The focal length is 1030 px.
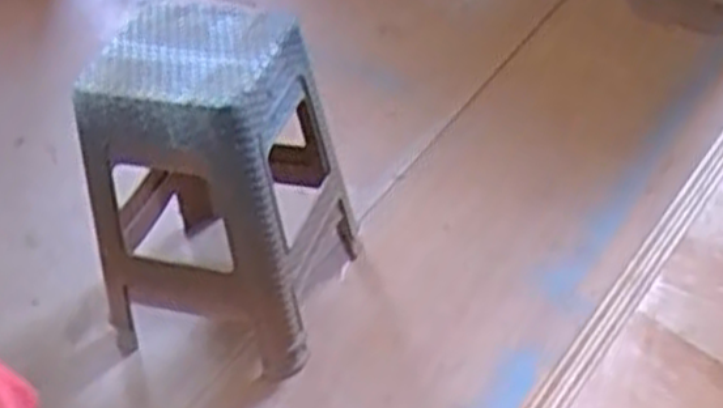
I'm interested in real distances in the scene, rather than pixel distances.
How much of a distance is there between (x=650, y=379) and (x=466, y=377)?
3.461 ft

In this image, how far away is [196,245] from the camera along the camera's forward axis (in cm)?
196.9

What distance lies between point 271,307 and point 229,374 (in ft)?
0.47

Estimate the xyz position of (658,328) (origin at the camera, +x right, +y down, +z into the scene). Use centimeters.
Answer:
(15.9, 6.7, 55.6)

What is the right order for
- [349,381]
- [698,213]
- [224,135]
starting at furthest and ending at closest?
[349,381]
[224,135]
[698,213]

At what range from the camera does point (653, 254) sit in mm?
555

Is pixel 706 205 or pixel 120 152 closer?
pixel 706 205

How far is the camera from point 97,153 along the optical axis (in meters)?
1.53

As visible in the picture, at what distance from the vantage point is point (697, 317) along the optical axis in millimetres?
559

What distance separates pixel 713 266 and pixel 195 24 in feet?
4.00

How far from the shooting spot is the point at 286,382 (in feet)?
5.29

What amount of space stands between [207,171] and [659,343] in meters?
0.97

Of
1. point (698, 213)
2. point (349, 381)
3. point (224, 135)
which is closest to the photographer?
point (698, 213)

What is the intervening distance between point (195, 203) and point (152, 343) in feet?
0.97

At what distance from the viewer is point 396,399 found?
5.165ft

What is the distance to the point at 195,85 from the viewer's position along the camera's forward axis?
146.9cm

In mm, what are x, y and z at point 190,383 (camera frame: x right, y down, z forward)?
(-272, 286, 1641)

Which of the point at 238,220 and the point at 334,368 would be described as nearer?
the point at 238,220

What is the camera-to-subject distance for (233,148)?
4.624 ft

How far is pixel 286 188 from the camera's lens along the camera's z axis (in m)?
1.77

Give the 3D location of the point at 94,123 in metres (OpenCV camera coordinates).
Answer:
(-0.394, -0.119, 1.523)

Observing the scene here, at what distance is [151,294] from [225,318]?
0.14 m
